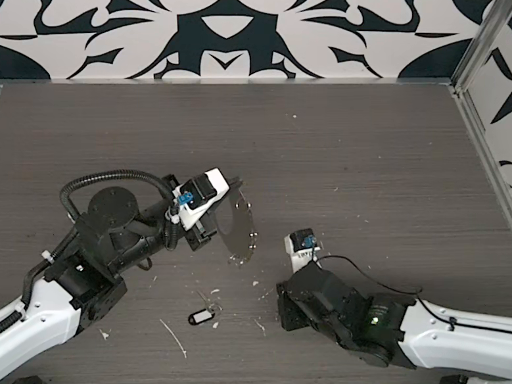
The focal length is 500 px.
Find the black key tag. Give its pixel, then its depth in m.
(199, 316), 0.875 m
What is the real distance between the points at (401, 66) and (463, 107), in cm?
18.6
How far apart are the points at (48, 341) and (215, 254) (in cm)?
45.0
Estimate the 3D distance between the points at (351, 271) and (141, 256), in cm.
34.3
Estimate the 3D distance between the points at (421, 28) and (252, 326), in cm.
78.6
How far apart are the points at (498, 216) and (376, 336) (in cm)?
57.6
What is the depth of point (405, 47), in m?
1.218
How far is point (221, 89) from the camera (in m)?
1.261
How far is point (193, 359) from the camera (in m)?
0.833
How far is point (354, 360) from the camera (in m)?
0.834
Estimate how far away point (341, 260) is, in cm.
77.0
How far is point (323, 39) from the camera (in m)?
1.198
